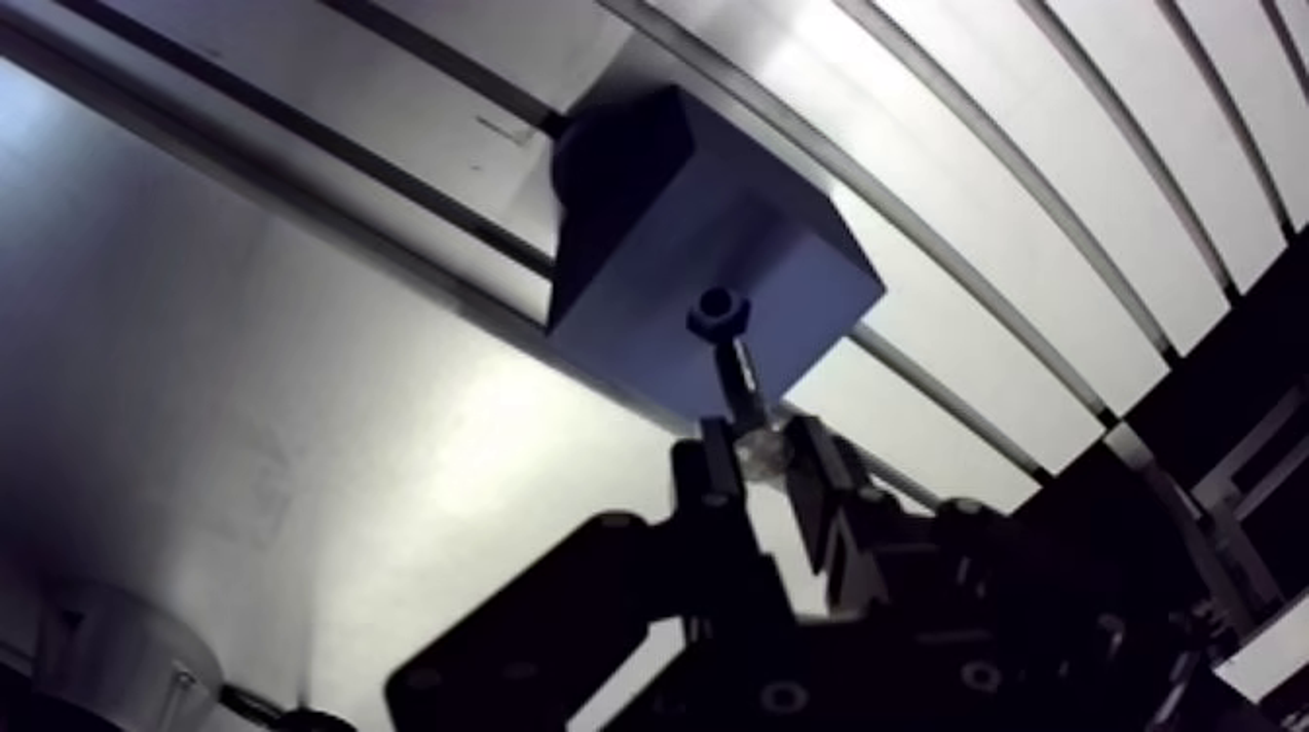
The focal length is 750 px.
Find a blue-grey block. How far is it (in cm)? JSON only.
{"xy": [692, 215], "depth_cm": 20.0}
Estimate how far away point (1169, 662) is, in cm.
8.8
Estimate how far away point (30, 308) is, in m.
0.28
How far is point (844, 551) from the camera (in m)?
0.13
